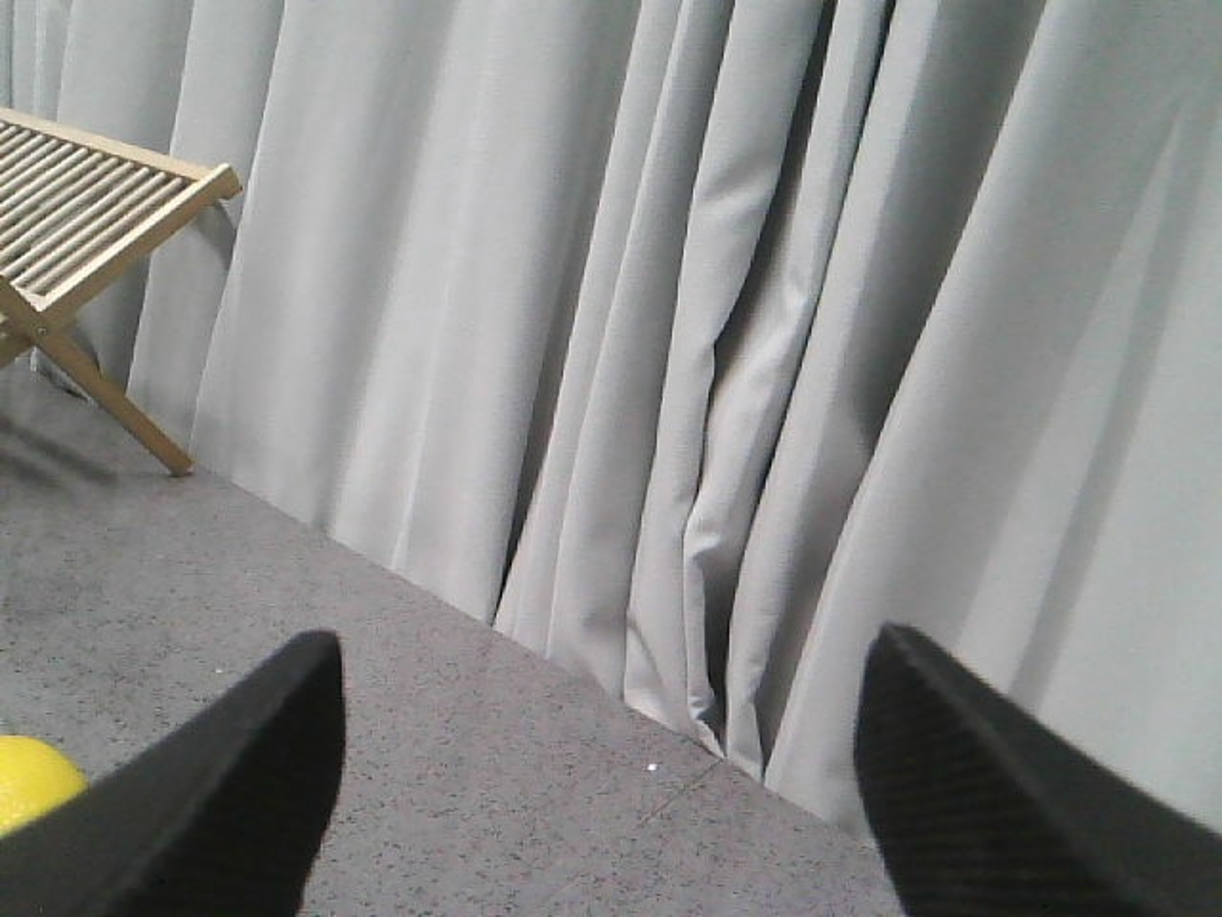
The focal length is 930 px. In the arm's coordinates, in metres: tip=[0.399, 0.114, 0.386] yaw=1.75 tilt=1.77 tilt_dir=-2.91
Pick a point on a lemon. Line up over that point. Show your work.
Lemon: pixel (41, 778)
Spot straight below the gripper: below the picture
Gap right in the picture ≈ -0.173 m
Gap up in the picture ≈ 0.197 m
Picture right, in the arm's axes = (cos(yaw), sin(yaw)) = (cos(1.75), sin(1.75)) = (-0.178, 0.984)
Picture up, in the arm's axes = (-sin(yaw), cos(yaw)) = (-0.984, -0.178)
Move = gap right * picture right + gap up * picture up = -0.173 * (-0.178, 0.984) + 0.197 * (-0.984, -0.178) = (-0.163, -0.205) m
New position = tip + move = (0.399, 0.114) + (-0.163, -0.205) = (0.236, -0.091) m
Distance to move = sqrt((-0.163)^2 + (-0.205)^2) = 0.262 m
Already lined up (within 0.02 m)? 0.262 >= 0.02, so no
